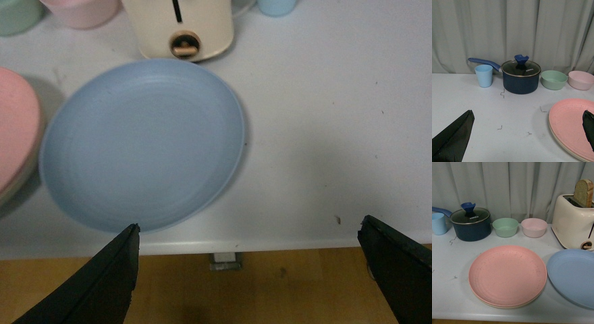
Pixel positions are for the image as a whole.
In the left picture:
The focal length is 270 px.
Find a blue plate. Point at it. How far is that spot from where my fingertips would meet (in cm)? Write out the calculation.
Where the fingertips would meet: pixel (237, 225), depth ≈ 10.0 cm
Blue plate: pixel (142, 142), depth ≈ 32.5 cm
Forward = object depth - fingertip depth = 32.5 - 10.0 = 22.5 cm
Right of the fingertips ≈ -9.7 cm
Down from the fingertips ≈ -5.1 cm
Distance = sqrt(forward^2 + right^2 + down^2) = sqrt(22.5^2 + (-9.7)^2 + (-5.1)^2) = 25.0 cm
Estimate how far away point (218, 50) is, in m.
0.341
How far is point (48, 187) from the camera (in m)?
0.274
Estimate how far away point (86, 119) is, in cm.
33.9
